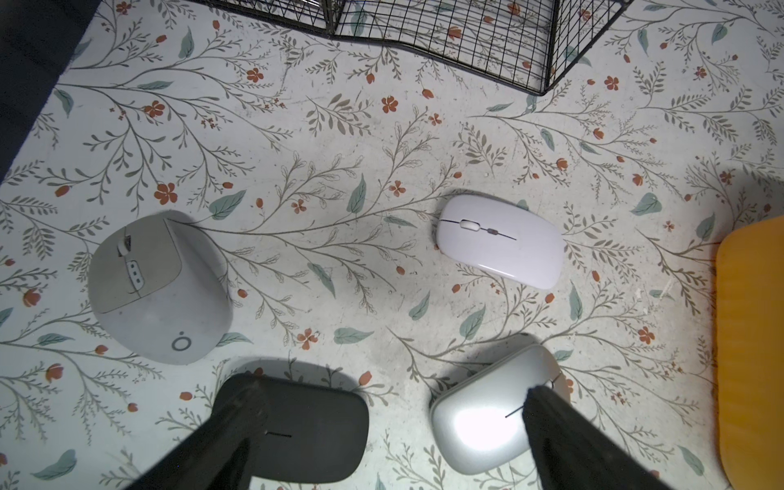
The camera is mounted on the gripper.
<question>If the black rack located at (x=515, y=41) swapped spots with whatever lies at the centre of the frame, would the centre item head left or right?</question>
<answer>right</answer>
<question>If the robot collected items in top-down order as shown in the photo, which of the light grey mouse located at (x=480, y=434) or the white mouse located at (x=491, y=235) would be collected earlier?</question>
<answer>the white mouse</answer>
